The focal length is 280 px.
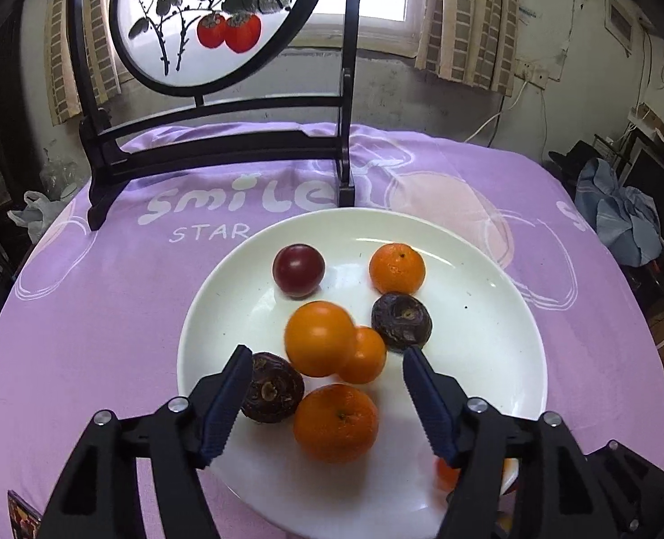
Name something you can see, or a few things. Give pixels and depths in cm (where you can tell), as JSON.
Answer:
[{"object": "motion-blurred orange", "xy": [320, 338], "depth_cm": 12.7}, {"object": "white plate", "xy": [489, 359], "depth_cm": 18.4}, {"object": "round persimmon painting", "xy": [205, 30]}, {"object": "dark red plum", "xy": [299, 269], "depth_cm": 19.5}]

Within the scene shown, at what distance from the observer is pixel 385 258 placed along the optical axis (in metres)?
0.206

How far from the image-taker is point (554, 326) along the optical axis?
0.204 metres

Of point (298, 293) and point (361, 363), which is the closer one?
point (361, 363)

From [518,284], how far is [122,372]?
0.368m

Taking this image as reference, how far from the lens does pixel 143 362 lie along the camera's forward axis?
170 mm

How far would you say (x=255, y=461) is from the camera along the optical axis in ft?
0.415

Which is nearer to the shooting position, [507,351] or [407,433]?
[407,433]

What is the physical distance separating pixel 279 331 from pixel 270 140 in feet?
0.773

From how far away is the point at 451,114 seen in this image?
0.837 m

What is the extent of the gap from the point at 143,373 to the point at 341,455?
0.156 metres

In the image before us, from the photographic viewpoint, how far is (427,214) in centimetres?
29.3

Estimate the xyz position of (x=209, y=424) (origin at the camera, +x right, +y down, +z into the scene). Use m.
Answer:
(-0.036, 0.045, 0.066)

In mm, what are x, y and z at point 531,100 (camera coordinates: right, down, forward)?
(792, -683, 732)

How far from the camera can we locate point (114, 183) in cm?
30.3

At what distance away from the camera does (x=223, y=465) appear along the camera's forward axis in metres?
0.108

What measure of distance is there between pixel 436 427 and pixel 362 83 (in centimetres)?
97.4

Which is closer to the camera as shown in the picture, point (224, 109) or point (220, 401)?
point (220, 401)
